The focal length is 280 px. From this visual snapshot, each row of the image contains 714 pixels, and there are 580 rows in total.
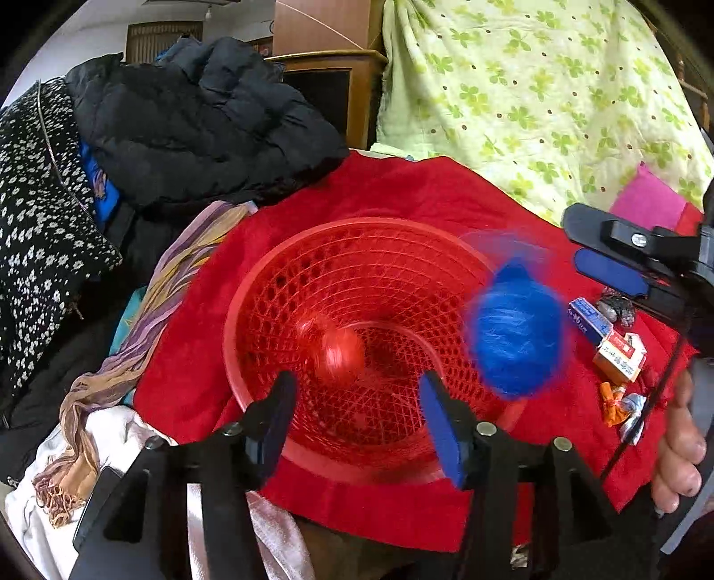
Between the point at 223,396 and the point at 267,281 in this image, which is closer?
the point at 267,281

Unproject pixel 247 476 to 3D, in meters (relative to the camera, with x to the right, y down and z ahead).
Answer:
(-0.031, 0.050, 0.064)

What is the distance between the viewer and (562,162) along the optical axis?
28.98 inches

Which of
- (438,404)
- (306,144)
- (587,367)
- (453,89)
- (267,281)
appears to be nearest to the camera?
(438,404)

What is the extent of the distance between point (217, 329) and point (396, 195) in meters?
0.485

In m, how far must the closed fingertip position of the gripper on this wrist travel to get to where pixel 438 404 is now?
0.049

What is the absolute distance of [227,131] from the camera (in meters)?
0.423

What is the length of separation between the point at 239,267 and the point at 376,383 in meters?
0.223

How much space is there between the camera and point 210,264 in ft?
0.982

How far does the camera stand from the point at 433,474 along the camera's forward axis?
0.126m

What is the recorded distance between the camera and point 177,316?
26.8 centimetres

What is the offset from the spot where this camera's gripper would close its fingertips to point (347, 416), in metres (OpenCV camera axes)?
(-0.008, 0.082, 0.138)

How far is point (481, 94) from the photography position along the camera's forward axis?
2.339 feet

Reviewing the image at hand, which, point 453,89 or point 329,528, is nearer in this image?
point 329,528

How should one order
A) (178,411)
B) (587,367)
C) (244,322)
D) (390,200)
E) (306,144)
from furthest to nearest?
(390,200) > (306,144) > (587,367) > (178,411) > (244,322)

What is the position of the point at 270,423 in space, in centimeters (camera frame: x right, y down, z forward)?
(-2.8, 3.8, 8.0)

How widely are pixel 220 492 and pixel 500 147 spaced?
43.97 inches

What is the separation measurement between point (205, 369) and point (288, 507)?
0.180 m

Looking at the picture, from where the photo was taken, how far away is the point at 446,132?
0.806 metres

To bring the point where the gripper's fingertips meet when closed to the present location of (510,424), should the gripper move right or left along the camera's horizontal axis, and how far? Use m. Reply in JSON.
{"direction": "right", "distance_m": 0.098}

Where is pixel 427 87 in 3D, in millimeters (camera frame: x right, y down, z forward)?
(248, -760, 707)

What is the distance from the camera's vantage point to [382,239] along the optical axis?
0.903 ft

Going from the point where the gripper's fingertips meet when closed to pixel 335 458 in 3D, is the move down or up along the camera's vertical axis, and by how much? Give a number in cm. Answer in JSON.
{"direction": "down", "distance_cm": 5.7}

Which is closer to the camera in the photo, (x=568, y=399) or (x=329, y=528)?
(x=329, y=528)

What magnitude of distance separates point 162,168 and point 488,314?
404mm

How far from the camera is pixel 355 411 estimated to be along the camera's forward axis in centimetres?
27.3

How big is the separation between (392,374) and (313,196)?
0.398 meters
